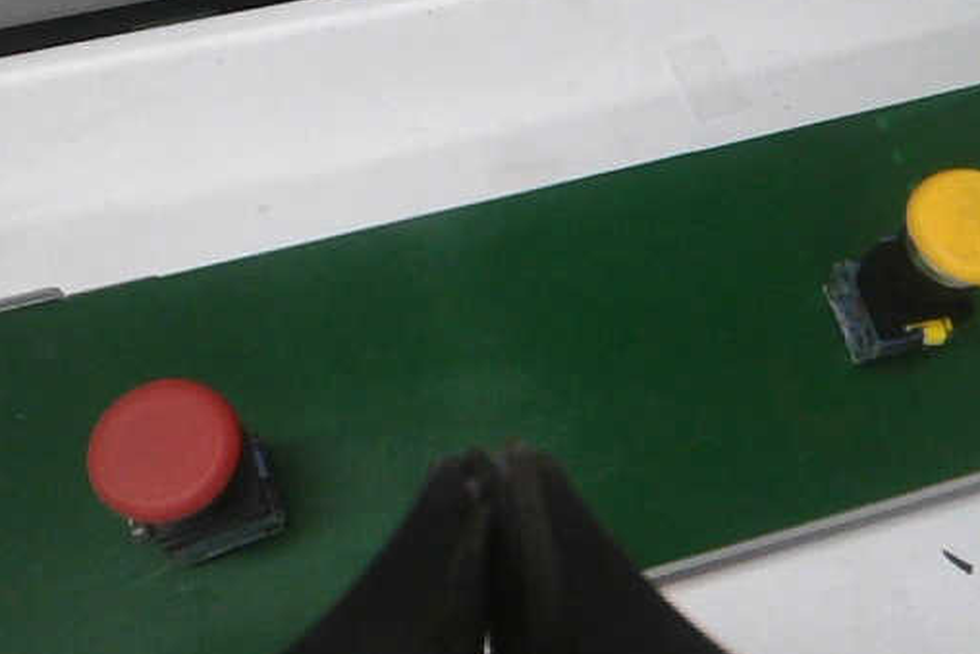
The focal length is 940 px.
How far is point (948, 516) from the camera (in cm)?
38.4
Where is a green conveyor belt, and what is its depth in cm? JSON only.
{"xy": [629, 323], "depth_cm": 34.0}
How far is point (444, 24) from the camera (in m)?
0.480
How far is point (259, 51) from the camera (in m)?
0.469
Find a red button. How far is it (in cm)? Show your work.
Pixel: (166, 440)
Opposite edges: (115, 401), (213, 499)
Span in the image = sqrt((213 - 115)**2 + (499 - 401)**2) = 139 px
Physical span ~ 3.9 cm
Distance = focal length * physical span / span in the image = 940 * 3.9 / 139 = 26.4 cm
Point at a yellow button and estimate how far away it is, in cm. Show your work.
Pixel: (973, 226)
Opposite edges: (974, 170), (974, 284)
Span in the image = 284 - 170 = 114 px
Physical span ~ 3.6 cm
Distance = focal length * physical span / span in the image = 940 * 3.6 / 114 = 29.7 cm
